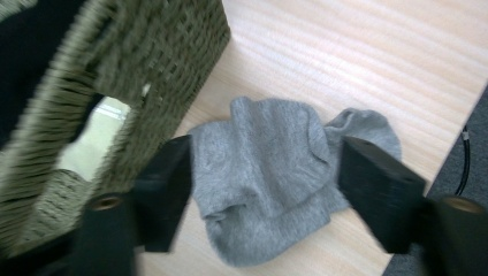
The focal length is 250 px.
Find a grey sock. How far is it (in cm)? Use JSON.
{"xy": [271, 173], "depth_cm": 18.4}
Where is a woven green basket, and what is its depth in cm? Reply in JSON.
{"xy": [143, 63], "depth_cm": 12.4}
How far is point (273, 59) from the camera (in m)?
0.201
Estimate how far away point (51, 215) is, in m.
0.210
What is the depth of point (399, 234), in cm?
7.0
